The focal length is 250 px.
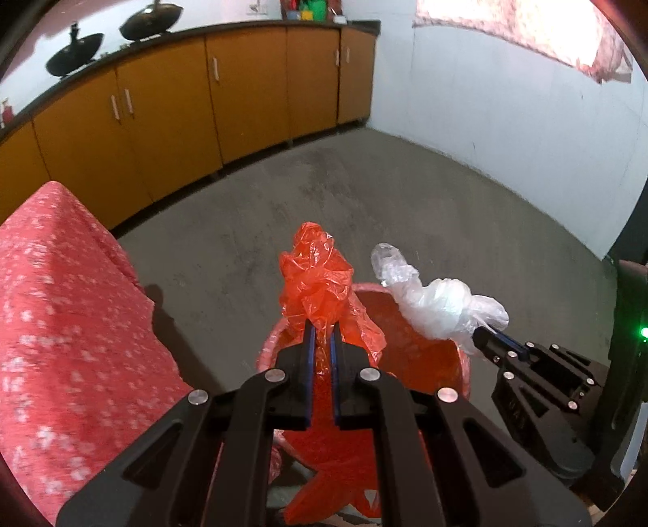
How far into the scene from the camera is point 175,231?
86.9 centimetres

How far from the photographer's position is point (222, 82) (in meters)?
0.791

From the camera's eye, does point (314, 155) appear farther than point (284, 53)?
Yes

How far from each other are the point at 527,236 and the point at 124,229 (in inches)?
74.36

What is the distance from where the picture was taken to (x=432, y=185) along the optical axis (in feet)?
3.621

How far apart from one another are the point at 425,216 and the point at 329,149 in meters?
0.733

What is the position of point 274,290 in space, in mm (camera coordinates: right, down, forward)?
(-140, 74, 698)

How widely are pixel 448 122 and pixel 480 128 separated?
214 mm

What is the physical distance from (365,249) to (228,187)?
710mm

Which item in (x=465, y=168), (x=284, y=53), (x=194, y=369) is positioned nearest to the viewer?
(x=194, y=369)

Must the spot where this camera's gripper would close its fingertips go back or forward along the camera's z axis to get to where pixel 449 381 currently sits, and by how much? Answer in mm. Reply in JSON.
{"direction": "forward", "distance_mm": 155}

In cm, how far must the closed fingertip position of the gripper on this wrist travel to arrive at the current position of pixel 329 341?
2.5

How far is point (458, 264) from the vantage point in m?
0.761

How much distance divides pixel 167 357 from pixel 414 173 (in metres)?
1.283

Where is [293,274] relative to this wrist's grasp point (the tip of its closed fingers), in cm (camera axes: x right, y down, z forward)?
(-1.6, -2.9, 0.2)

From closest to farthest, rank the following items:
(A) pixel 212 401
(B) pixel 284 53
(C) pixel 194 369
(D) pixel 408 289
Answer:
(A) pixel 212 401
(D) pixel 408 289
(C) pixel 194 369
(B) pixel 284 53

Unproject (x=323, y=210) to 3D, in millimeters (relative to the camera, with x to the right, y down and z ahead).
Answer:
(1, -206, 945)

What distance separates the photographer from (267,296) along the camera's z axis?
68.1 cm

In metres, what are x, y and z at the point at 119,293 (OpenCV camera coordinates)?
(-0.383, 0.055, 0.349)

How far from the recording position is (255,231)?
2.833 ft

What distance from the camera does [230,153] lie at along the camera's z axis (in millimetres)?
1059

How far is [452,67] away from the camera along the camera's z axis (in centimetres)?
97.4

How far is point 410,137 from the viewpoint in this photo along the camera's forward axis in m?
1.491

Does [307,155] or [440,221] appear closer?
[440,221]

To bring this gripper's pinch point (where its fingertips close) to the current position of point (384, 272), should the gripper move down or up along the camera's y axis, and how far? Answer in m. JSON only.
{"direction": "up", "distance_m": 0.028}

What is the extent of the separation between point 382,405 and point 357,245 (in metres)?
0.767
